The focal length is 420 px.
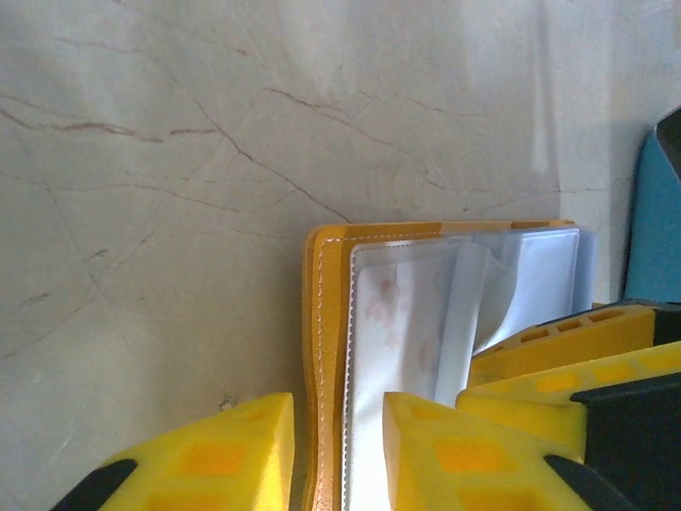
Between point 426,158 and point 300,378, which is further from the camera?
point 426,158

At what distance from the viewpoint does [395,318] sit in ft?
0.391

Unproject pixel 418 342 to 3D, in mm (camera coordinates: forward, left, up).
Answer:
(129, -26, -26)

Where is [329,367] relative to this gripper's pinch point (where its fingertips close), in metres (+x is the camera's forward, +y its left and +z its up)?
(0.010, 0.002, 0.008)

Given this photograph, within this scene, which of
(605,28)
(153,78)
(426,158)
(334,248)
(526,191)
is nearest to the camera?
(153,78)

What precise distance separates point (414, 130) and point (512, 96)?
0.192 ft

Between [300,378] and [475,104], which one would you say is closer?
[300,378]

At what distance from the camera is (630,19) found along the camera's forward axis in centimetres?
22.1

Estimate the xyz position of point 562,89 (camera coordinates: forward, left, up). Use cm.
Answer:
(18.2, -10.0, 7.4)

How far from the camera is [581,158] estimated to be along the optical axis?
203mm

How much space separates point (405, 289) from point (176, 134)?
73mm

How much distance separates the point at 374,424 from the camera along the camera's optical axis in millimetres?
120

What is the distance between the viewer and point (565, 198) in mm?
197

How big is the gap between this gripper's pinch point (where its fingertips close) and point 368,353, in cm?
2.4

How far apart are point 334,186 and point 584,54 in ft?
0.534

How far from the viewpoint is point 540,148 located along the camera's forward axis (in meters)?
0.175

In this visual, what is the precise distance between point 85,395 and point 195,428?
0.073 ft

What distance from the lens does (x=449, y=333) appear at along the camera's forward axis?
0.138 meters

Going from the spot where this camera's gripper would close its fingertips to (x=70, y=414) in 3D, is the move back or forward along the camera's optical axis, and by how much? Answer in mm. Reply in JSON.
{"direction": "back", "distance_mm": 18}

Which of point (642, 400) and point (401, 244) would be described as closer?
point (642, 400)

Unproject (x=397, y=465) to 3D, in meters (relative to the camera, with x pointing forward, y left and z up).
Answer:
(0.076, -0.012, -0.038)

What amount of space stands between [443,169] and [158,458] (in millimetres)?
112

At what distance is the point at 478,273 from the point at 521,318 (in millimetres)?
50

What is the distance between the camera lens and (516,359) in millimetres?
139

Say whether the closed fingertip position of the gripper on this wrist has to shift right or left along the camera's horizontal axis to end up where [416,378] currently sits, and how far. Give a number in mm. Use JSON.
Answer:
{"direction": "right", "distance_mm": 25}

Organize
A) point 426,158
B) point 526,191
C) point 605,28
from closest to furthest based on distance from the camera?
point 426,158 < point 526,191 < point 605,28

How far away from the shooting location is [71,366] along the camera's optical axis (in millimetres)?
74
